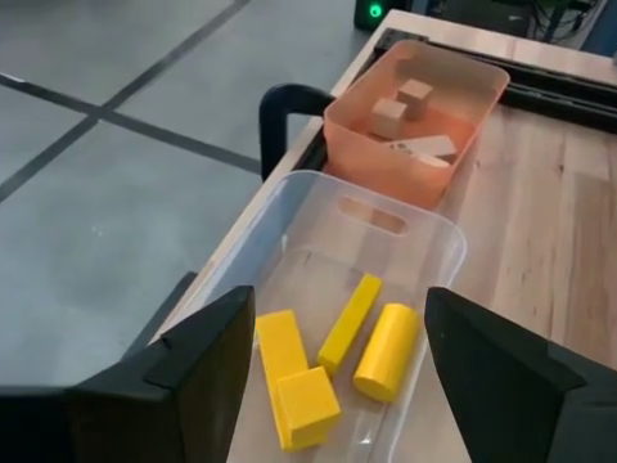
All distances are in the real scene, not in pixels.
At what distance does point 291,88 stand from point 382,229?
0.194 meters

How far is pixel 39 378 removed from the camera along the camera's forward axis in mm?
1113

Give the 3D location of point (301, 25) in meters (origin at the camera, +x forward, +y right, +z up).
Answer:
(2.482, -0.043, 1.230)

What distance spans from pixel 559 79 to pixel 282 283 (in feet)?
1.463

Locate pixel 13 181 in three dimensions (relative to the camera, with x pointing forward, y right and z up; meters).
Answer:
(1.581, -1.128, 0.189)

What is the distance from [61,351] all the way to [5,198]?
0.717m

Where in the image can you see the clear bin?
(411, 241)

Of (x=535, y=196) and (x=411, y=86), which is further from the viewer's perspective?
(x=411, y=86)

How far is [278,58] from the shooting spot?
2.223 m

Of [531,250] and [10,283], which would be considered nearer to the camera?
[531,250]

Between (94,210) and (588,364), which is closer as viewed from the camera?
(588,364)

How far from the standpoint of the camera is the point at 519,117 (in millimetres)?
497

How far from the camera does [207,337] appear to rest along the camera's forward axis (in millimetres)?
74

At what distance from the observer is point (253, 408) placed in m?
0.277

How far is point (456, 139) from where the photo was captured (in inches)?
18.10

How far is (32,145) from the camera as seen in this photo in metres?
1.718

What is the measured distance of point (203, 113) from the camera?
6.209ft

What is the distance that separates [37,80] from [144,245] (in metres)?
1.266
